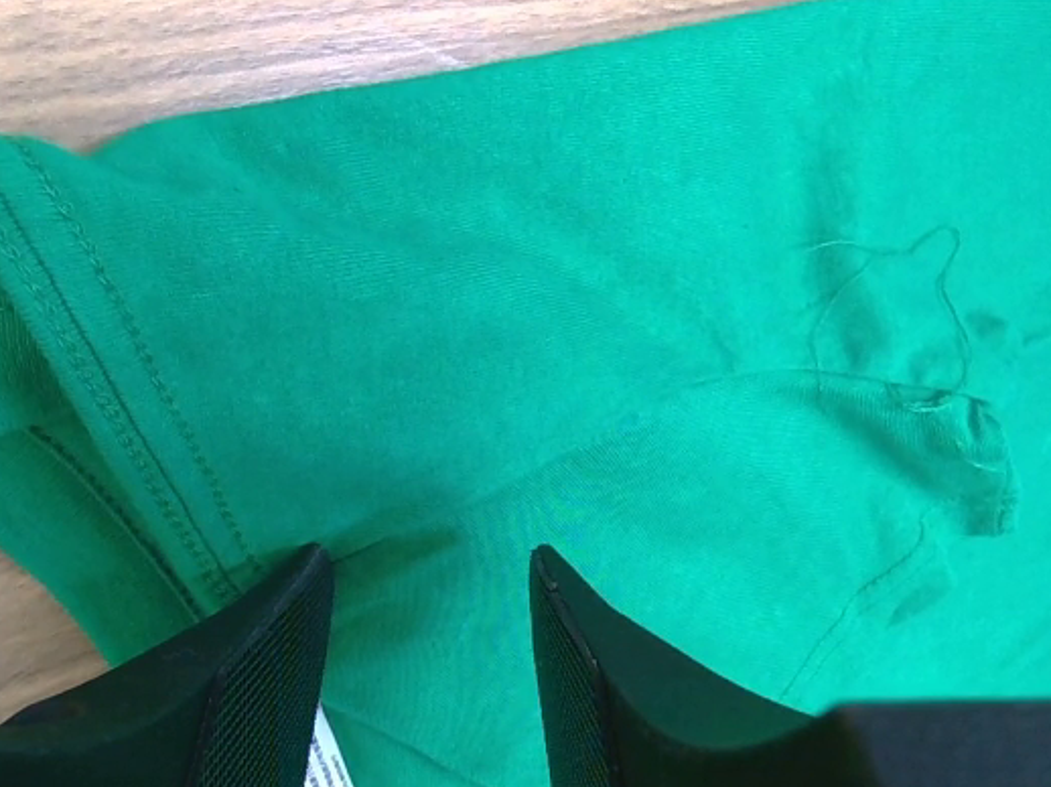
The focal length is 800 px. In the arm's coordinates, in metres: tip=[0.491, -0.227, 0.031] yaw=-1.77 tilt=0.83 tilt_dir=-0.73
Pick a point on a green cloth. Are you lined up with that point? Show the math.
Green cloth: at (717, 309)
Spot straight below the gripper: (403, 535)
Error right in the picture ≈ 0.082 m
Error up in the picture ≈ 0.043 m
Picture right, in the arm's axes = (cos(yaw), sin(yaw)) = (cos(-1.77), sin(-1.77)) = (-0.198, -0.980)
Picture up, in the arm's axes = (-sin(yaw), cos(yaw)) = (0.980, -0.198)
Move = error right × picture right + error up × picture up = 0.082 × (-0.198, -0.980) + 0.043 × (0.980, -0.198) = (0.026, -0.089) m
Target = tip + move = (0.491, -0.227) + (0.026, -0.089) = (0.517, -0.316) m
Distance to move = √(0.026² + (-0.089)²) = 0.093 m
Lined up (within 0.02 m)? 0.093 ≥ 0.02, so no
